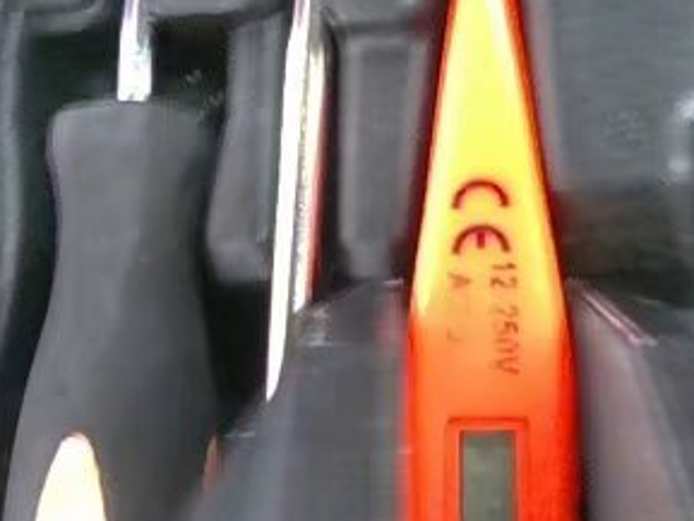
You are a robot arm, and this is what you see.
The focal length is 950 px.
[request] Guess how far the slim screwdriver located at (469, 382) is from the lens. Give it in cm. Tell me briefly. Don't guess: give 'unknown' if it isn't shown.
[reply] The range from the camera to the slim screwdriver located at (469, 382) is 9.0 cm.
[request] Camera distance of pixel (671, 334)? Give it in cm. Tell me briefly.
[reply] The estimated depth of pixel (671, 334) from the camera is 8.5 cm.
